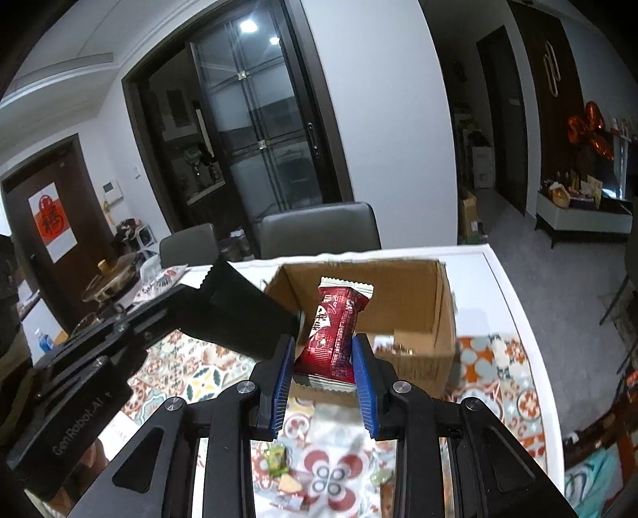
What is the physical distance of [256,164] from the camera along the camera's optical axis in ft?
4.78

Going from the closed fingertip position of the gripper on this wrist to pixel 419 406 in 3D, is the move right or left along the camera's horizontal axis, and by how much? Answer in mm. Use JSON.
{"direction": "right", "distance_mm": 30}

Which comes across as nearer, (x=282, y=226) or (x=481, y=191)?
(x=282, y=226)

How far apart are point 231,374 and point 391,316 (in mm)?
302

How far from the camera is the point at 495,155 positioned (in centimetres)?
238.4

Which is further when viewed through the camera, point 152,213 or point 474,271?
point 152,213

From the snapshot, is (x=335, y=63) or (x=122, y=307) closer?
(x=122, y=307)

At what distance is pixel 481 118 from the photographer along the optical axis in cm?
234.6

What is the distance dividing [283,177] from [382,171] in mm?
636

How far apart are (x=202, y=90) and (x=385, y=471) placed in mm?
1961

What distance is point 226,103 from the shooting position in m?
1.22

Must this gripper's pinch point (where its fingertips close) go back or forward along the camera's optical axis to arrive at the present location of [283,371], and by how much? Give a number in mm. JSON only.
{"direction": "back", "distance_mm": 41}

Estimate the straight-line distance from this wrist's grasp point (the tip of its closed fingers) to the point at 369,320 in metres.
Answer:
0.27

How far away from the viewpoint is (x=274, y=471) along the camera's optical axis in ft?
0.78

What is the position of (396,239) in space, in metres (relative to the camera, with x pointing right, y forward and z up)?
(0.446, 1.432, 0.213)

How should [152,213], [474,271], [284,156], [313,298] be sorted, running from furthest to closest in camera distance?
[152,213] → [284,156] → [474,271] → [313,298]

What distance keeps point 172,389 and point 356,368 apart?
1.557 ft

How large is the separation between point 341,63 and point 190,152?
7.940ft

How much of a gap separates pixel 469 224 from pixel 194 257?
4.815 ft

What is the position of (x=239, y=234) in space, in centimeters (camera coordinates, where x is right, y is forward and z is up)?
(-88.0, 245.9, 42.5)

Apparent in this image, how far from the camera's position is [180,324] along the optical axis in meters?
0.12

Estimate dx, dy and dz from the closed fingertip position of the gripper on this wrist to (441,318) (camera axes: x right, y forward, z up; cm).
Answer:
(15.1, 15.8, -2.0)

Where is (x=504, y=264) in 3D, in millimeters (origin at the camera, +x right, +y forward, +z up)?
(1345, 1463, 73)

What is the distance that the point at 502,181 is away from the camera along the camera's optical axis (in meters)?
2.36

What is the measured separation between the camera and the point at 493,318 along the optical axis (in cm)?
35.9

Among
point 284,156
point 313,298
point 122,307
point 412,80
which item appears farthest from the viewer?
point 284,156

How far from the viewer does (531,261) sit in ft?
4.55
